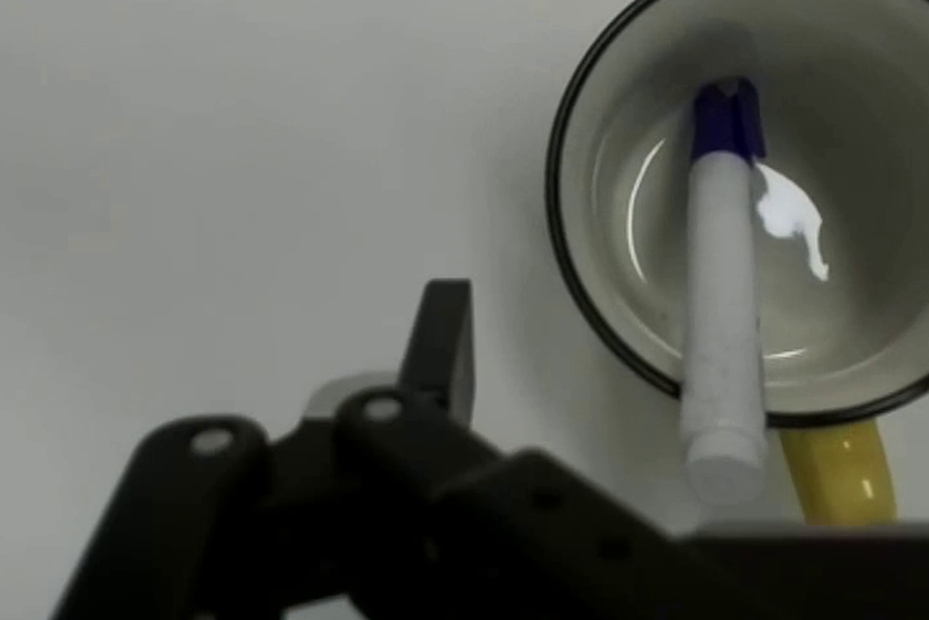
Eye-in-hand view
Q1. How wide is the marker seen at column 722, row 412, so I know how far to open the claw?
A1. 0.5 in

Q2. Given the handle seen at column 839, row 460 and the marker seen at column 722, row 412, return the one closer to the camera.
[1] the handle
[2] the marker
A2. 2

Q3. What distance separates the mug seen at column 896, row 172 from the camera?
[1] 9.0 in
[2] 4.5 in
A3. 1

